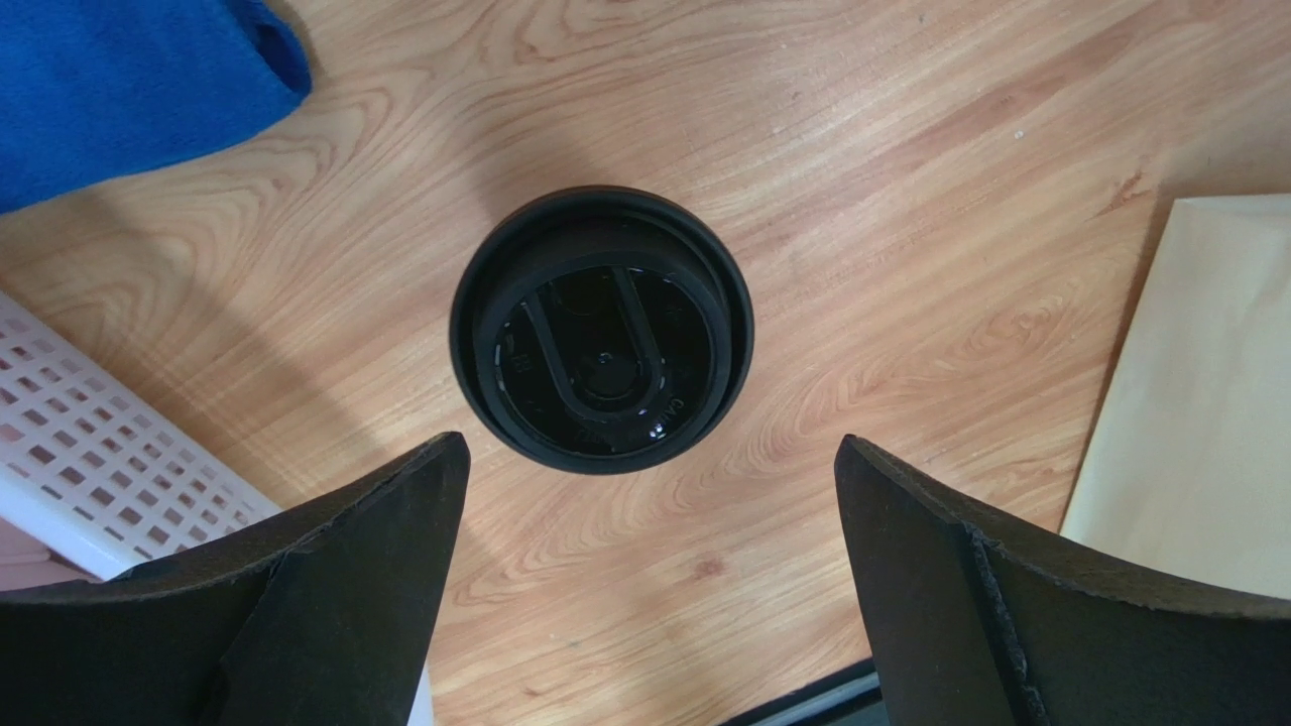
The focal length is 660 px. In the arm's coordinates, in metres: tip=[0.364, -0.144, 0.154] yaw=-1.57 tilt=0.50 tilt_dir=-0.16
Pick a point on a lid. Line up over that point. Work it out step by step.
Lid: at (603, 329)
Spot straight below the gripper: (641, 384)
Error right in the image ≈ -0.010 m
Error up in the image ≈ 0.016 m
Image right, in the arm's axes = (cos(yaw), sin(yaw)) = (cos(-1.57), sin(-1.57)) = (0.001, -1.000)
Image up, in the arm's axes = (-sin(yaw), cos(yaw)) = (1.000, 0.001)
Move = error right × image right + error up × image up = -0.010 × (0.001, -1.000) + 0.016 × (1.000, 0.001) = (0.016, 0.010) m
New position = tip + move = (0.364, -0.144) + (0.016, 0.010) = (0.380, -0.134) m
Length of the move = √(0.016² + 0.010²) = 0.019 m
Lined up before moving (within 0.02 m)? 0.019 < 0.02, so yes
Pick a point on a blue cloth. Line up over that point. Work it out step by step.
Blue cloth: at (122, 75)
Spot straight below the gripper: (641, 384)
Error right in the image ≈ -0.160 m
Error up in the image ≈ 0.082 m
Image right, in the arm's axes = (cos(yaw), sin(yaw)) = (cos(-1.57), sin(-1.57)) = (0.001, -1.000)
Image up, in the arm's axes = (-sin(yaw), cos(yaw)) = (1.000, 0.001)
Move = error right × image right + error up × image up = -0.160 × (0.001, -1.000) + 0.082 × (1.000, 0.001) = (0.082, 0.160) m
New position = tip + move = (0.364, -0.144) + (0.082, 0.160) = (0.446, 0.016) m
Length of the move = √(0.082² + 0.160²) = 0.180 m
Lined up before moving (within 0.02 m)? 0.180 ≥ 0.02, so no
